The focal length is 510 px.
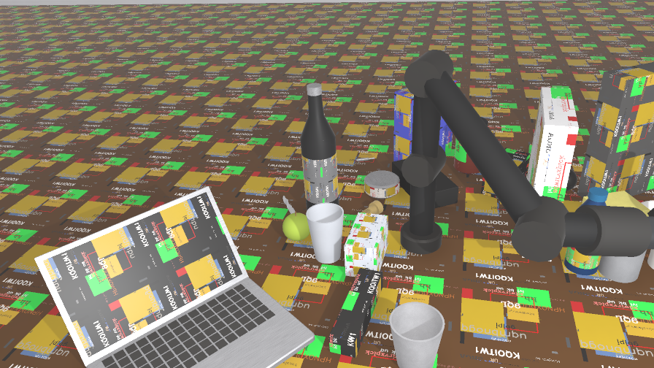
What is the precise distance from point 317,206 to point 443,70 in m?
0.36

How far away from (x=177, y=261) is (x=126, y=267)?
3.42 inches

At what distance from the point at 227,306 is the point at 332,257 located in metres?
0.23

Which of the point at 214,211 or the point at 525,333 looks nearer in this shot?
the point at 525,333

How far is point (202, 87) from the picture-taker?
1.99 meters

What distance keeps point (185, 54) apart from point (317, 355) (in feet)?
6.42

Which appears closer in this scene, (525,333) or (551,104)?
(525,333)

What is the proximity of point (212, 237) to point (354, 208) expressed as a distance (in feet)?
1.20

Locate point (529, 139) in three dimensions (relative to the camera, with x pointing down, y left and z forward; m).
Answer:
(-0.127, -0.573, 1.448)

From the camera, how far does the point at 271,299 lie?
0.92m

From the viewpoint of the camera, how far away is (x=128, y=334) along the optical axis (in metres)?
0.85

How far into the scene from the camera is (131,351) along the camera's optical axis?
833mm

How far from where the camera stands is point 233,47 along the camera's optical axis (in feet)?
8.20

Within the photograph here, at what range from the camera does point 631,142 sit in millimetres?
1080

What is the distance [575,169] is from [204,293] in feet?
3.12

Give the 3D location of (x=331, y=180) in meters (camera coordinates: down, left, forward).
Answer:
(-0.007, -0.009, 1.118)

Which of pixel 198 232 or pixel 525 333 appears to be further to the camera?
pixel 198 232

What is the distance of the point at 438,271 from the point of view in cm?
98.1

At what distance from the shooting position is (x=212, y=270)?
94.5 cm

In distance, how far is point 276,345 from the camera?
829mm

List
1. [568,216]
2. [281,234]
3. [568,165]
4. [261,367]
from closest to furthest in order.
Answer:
[568,216] < [261,367] < [568,165] < [281,234]

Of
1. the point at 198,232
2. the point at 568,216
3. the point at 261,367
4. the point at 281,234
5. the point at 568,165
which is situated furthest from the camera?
the point at 281,234

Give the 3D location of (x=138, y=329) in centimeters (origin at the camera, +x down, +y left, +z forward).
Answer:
(24.5, 31.8, 86.2)
